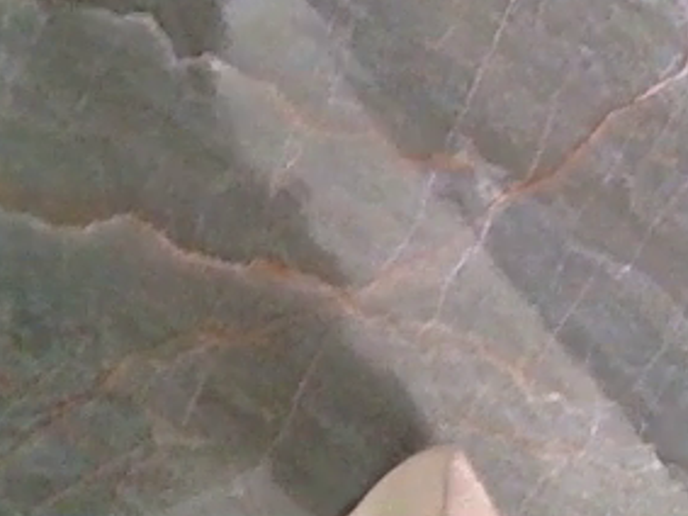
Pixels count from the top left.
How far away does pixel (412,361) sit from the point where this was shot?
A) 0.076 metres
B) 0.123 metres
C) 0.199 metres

B

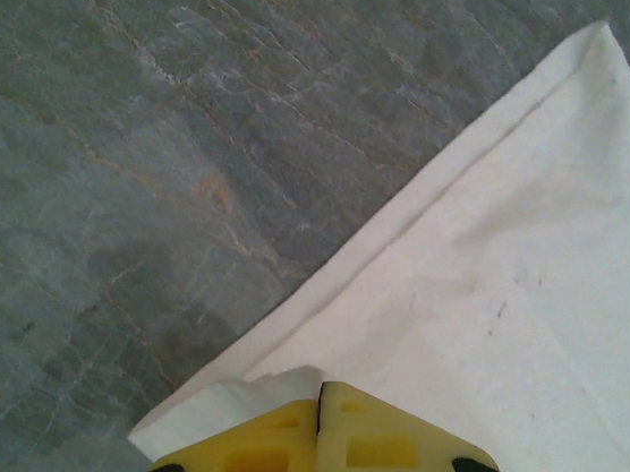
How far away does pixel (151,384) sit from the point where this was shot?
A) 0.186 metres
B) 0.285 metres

A

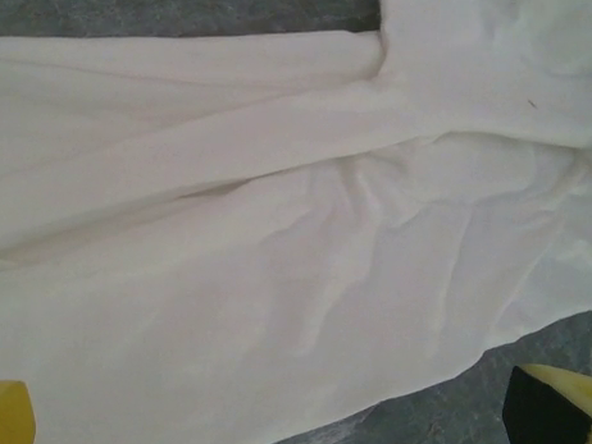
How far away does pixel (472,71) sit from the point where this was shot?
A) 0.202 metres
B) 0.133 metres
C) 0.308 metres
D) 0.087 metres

C

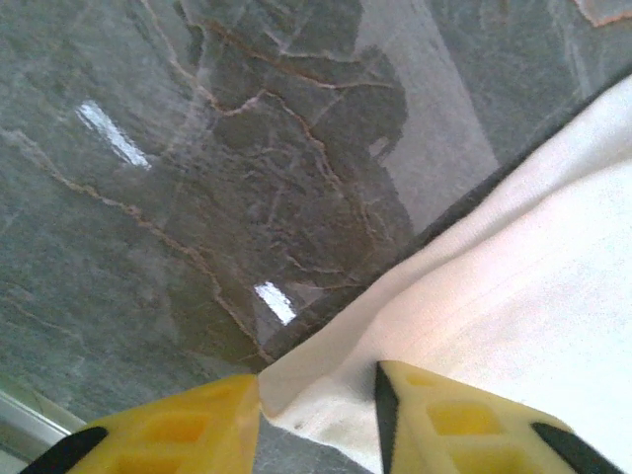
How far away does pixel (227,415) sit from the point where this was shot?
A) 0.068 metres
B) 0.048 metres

A

